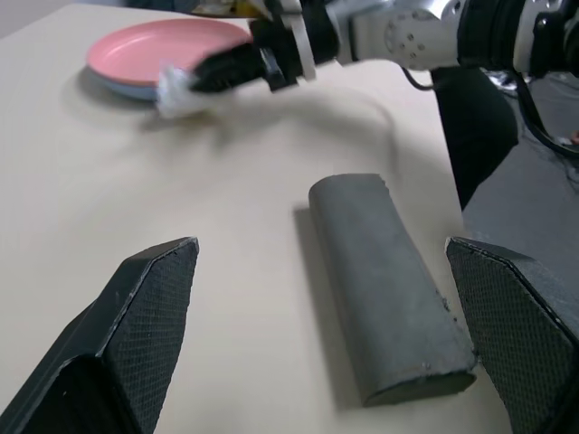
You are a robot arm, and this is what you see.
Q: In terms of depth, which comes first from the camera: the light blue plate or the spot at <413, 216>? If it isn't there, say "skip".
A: The spot at <413, 216>.
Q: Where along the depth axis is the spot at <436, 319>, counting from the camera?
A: ~18.6 centimeters.
